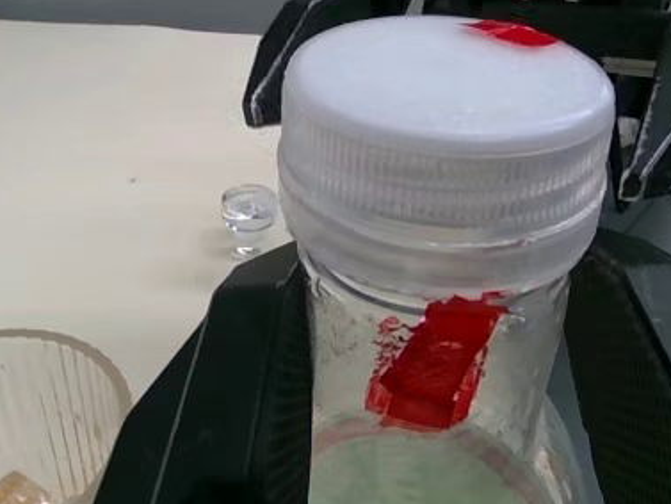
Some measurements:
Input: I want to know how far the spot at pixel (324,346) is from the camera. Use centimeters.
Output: Roughly 8.2 cm
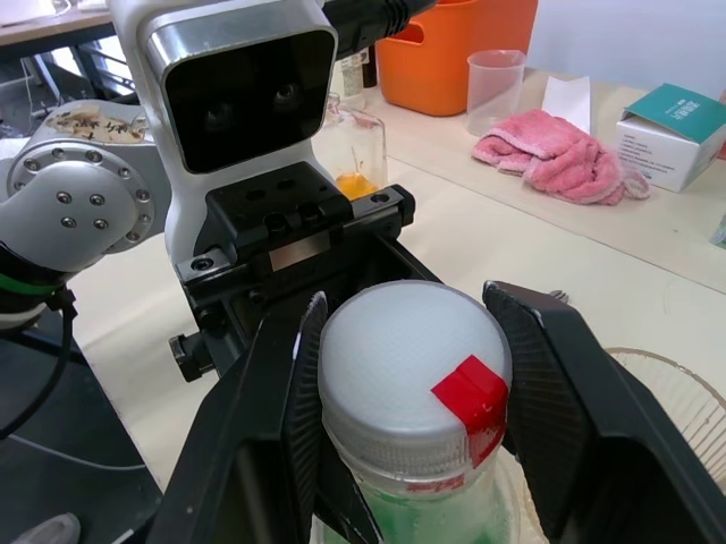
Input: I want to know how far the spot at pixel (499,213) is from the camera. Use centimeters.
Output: Roughly 46.1 cm
